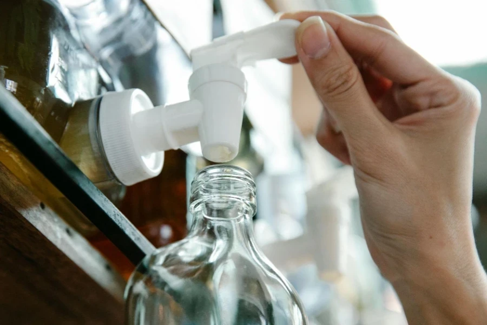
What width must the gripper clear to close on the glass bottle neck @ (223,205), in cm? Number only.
3.0
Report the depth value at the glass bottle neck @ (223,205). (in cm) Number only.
28.6
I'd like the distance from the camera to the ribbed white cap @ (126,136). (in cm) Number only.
25.5
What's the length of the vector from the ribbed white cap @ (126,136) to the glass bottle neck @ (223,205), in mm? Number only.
59
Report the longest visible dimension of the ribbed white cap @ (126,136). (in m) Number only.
0.039
